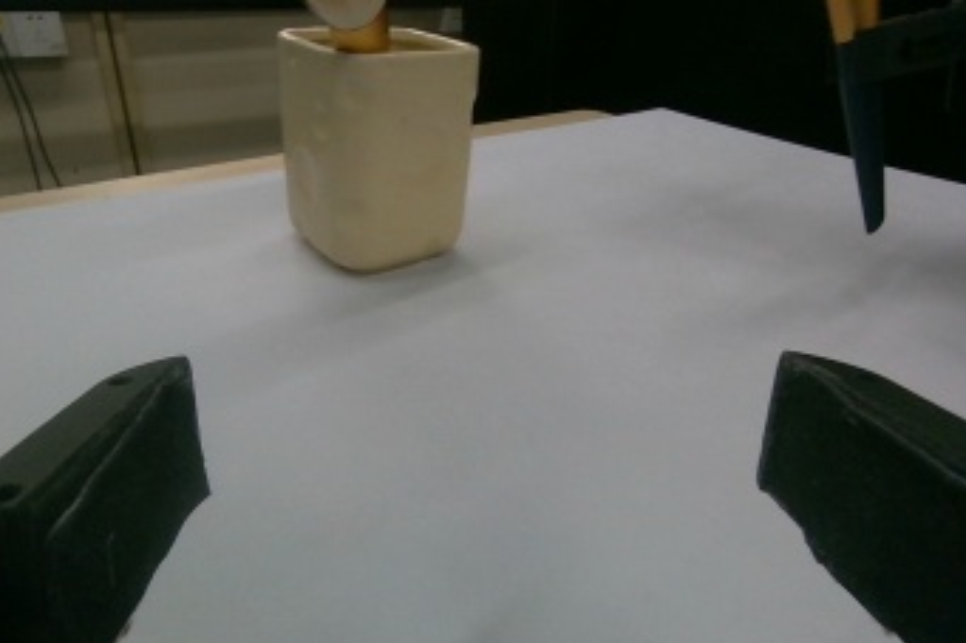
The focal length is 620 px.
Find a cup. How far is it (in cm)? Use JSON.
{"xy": [375, 106], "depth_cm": 27.4}
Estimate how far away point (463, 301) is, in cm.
30.8
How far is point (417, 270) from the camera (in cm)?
33.5
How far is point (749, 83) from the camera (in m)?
1.09
